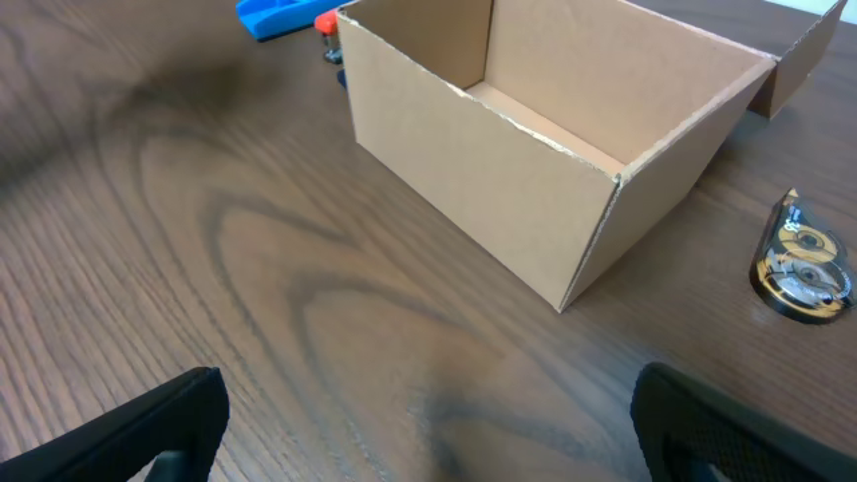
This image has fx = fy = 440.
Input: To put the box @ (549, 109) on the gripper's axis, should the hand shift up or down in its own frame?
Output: Move the gripper up.
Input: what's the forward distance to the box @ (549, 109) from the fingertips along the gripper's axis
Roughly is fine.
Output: Close to 258mm.
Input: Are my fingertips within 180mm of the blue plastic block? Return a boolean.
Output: False
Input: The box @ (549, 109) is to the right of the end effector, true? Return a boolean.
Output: True
